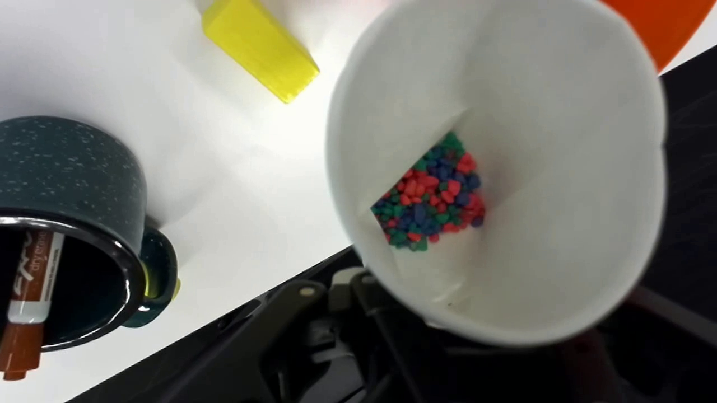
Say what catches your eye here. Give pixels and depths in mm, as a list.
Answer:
- rectangular yellow block (262, 50): 221 mm
- brown-and-white marker (35, 285): 211 mm

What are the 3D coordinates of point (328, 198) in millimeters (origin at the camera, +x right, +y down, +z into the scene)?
(-27, -5, 342)

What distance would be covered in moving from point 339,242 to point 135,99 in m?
0.201

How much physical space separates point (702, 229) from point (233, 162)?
94.09 inches

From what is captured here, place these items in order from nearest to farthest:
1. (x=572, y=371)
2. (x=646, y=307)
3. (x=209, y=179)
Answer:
(x=572, y=371) < (x=646, y=307) < (x=209, y=179)

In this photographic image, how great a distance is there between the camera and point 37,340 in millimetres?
214

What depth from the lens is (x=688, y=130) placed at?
1.541 metres

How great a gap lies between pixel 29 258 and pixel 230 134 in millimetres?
129

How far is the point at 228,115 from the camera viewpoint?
26.8 centimetres

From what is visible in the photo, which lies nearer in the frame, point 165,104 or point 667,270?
point 165,104

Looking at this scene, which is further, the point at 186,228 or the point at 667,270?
the point at 667,270

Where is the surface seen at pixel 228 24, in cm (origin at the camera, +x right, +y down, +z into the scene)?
(-6.7, -9.1, 20.7)

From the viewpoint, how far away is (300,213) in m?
0.341

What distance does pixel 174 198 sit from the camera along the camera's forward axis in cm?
29.5

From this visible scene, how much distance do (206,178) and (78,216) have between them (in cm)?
10.9

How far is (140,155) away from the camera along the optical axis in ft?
0.873

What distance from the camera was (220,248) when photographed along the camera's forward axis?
337mm

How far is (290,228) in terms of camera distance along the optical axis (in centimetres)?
34.8
